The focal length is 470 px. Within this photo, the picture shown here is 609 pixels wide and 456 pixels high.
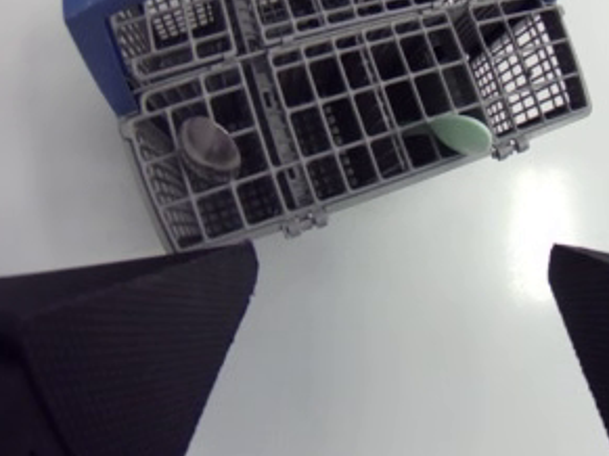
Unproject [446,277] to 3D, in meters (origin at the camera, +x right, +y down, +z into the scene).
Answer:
(0.098, 0.036, 0.321)

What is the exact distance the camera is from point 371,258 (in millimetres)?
317

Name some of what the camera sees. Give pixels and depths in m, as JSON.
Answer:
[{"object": "pale green utensil", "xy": [459, 132], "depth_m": 0.178}, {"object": "cutlery basket", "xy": [363, 90], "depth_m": 0.196}]

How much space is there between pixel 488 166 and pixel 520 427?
0.689 ft

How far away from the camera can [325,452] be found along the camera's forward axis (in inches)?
12.33

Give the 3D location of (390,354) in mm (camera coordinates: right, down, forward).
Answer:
(56, 89, 318)

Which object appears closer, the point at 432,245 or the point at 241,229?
the point at 241,229

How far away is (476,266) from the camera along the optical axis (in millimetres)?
323

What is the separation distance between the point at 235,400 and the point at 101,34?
0.255 metres

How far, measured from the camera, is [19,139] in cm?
29.9

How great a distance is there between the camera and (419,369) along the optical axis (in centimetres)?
31.9

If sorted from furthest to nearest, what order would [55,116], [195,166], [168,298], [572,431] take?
[572,431] → [55,116] → [195,166] → [168,298]

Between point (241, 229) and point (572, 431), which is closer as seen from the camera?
point (241, 229)

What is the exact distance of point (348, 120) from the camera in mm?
210

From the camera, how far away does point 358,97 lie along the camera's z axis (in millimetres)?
205

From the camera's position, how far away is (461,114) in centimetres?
21.1

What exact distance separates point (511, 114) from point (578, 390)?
0.262 m

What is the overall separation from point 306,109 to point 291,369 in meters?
0.187
